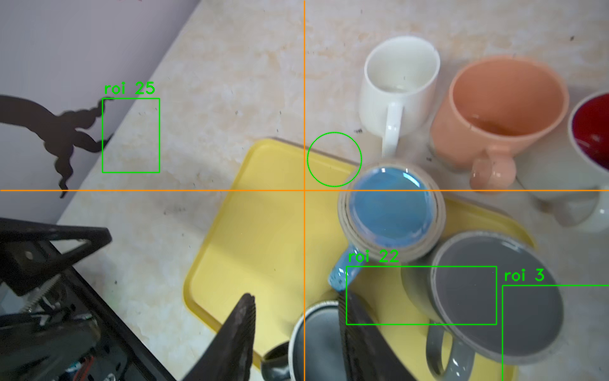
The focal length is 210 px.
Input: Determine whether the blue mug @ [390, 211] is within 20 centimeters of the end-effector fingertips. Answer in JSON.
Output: {"result": true}
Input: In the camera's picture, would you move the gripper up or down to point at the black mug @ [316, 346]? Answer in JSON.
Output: {"result": "down"}
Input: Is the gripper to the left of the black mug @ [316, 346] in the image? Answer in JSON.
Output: {"result": true}
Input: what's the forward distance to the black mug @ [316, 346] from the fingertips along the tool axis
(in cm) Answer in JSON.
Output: {"result_cm": 3.9}
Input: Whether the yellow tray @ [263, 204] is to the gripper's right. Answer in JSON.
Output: {"result": false}
